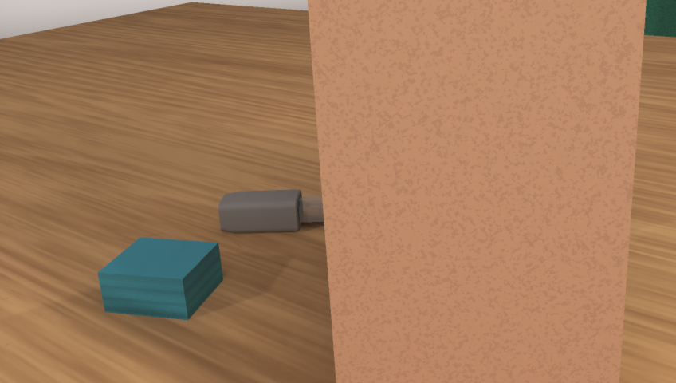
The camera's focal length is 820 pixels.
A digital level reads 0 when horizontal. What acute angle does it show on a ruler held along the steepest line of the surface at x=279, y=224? 89°
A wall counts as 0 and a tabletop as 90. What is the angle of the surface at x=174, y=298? 0°
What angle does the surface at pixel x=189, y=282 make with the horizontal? 90°
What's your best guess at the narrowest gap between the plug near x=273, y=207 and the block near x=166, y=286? 4.0 centimetres
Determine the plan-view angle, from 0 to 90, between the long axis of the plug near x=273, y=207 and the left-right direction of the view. 4°
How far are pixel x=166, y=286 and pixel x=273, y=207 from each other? 7.7 centimetres
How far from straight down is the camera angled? 69°
